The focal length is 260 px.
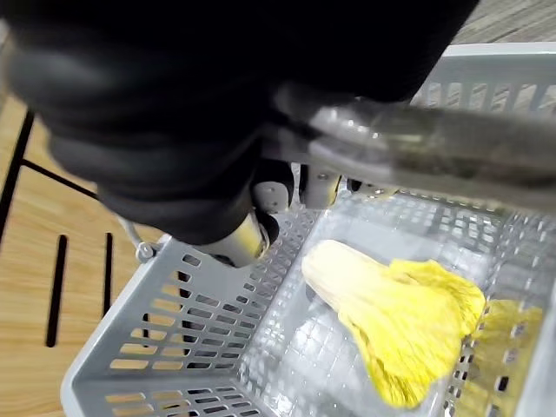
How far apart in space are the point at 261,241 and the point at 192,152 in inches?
2.18

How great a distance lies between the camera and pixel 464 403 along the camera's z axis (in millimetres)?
184

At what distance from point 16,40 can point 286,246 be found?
1.037 feet

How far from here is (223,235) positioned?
0.081m

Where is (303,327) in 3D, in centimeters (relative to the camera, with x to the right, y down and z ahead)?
(3.9, 13.1, 31.4)

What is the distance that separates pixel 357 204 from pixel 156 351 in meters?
0.293

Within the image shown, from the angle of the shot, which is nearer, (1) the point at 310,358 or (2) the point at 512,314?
(2) the point at 512,314

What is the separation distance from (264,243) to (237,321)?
0.236 m

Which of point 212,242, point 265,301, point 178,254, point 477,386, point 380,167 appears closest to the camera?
point 380,167

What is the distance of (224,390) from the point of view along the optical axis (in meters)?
0.295

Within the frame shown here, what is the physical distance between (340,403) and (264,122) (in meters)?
0.330

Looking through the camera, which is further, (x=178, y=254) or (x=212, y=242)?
(x=178, y=254)

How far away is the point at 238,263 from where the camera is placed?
106mm

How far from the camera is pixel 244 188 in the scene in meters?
0.071

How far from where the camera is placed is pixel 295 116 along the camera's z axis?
0.200 ft

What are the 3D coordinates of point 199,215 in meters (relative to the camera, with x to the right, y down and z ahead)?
(-0.019, -0.001, 0.067)

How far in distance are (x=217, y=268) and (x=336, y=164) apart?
0.732 ft

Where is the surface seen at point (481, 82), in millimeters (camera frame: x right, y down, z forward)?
(148, -96, 182)

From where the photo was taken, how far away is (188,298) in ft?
0.846

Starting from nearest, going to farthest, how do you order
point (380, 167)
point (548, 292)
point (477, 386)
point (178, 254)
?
point (380, 167), point (548, 292), point (477, 386), point (178, 254)

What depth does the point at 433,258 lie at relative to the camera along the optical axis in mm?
280

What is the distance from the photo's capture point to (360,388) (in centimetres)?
28.2

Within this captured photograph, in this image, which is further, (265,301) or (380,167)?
(265,301)
